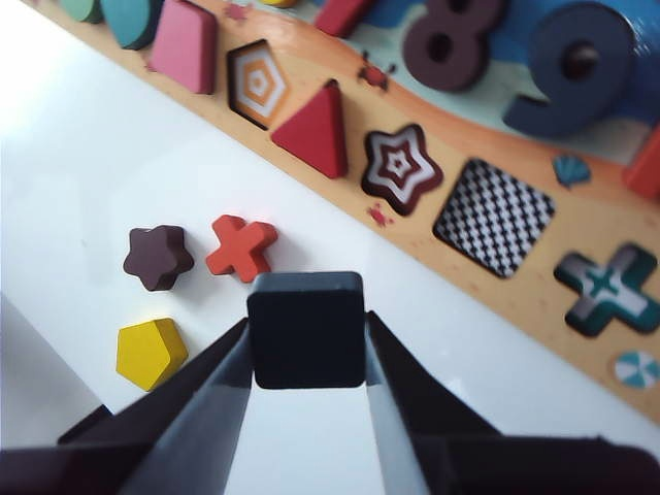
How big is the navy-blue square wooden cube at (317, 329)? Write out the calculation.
Real size ≈ 2.7 cm
Edge pixels: (250, 331), (363, 329)
Size in the image = sqrt((363 - 250)^2 + (331 - 329)^2) = 113 px
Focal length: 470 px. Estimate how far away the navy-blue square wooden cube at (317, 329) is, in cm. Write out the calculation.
Distance = focal length * real size / size in the image = 470 * 2.7 / 113 = 11.2 cm
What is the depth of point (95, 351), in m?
0.256
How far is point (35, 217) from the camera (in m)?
0.273
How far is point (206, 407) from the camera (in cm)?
7.8
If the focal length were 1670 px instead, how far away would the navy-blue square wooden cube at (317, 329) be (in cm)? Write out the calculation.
Distance = focal length * real size / size in the image = 1670 * 2.7 / 113 = 39.9 cm
